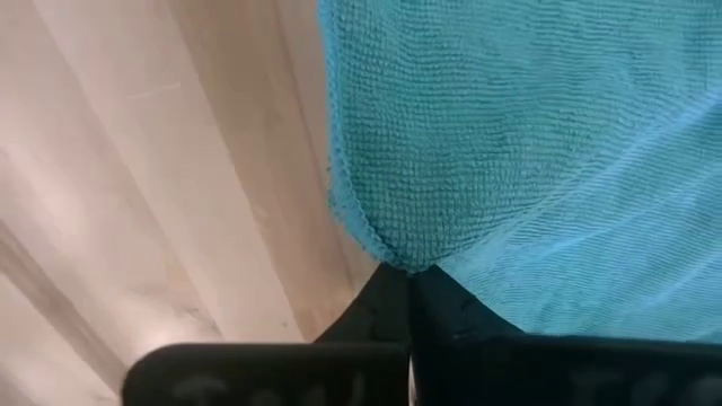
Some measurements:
[request] Check: the spot at (553,248) nearer than 30 cm to camera?
A) No B) Yes
[reply] B) Yes
[request] Check: the spot at (114,188) nearer than 10 cm to camera?
A) No B) Yes
[reply] A) No
[request] Check: the spot at (104,34) nearer than 20 cm to camera?
A) Yes B) No
[reply] A) Yes
[request] Check: the spot at (73,370) nearer than 50 cm to camera?
A) No B) Yes
[reply] B) Yes
[request] Check: the spot at (228,151) nearer than 21 cm to camera?
A) No B) Yes
[reply] B) Yes
[request] Check: the spot at (41,265) nearer than 11 cm to camera?
A) Yes B) No
[reply] B) No
